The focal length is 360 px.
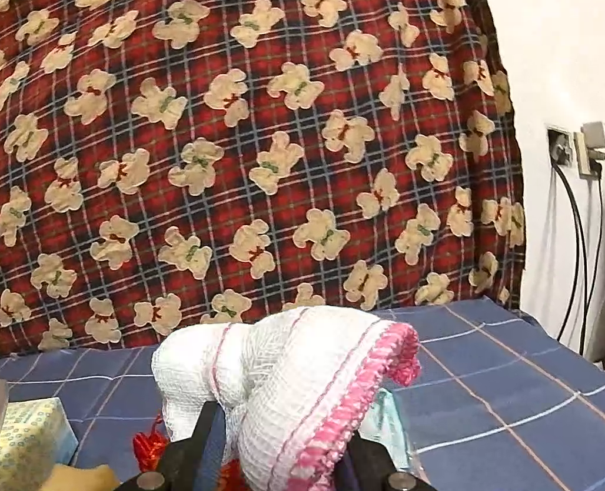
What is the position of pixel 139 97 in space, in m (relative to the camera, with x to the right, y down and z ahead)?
(-0.204, -0.204, 0.412)

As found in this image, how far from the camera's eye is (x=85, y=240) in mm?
424

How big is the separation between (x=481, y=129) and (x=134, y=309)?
567mm

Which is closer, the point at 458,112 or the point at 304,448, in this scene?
the point at 304,448

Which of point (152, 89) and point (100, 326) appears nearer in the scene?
point (152, 89)

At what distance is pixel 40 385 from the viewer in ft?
1.13

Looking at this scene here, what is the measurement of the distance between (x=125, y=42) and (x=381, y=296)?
507 millimetres

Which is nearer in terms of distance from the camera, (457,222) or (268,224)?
(268,224)

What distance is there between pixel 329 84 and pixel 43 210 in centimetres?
42.0

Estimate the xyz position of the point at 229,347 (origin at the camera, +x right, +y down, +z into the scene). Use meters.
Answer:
(-0.024, 0.033, 0.112)

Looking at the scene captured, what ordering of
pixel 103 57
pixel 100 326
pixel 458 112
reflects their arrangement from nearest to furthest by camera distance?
pixel 103 57, pixel 100 326, pixel 458 112

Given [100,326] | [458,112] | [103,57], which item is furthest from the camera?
[458,112]

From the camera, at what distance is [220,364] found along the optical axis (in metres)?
0.11

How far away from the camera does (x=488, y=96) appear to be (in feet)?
1.52

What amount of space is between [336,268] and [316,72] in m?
0.28

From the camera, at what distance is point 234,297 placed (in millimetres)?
487

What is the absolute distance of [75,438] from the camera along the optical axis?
9.01 inches

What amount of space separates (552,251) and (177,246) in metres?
0.64

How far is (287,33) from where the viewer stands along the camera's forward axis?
1.457ft

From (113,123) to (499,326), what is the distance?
1.843 ft

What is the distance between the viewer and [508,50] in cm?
51.2

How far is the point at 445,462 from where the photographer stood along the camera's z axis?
0.664 ft

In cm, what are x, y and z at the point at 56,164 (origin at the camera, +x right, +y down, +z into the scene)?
(-31.8, -12.5, 39.4)
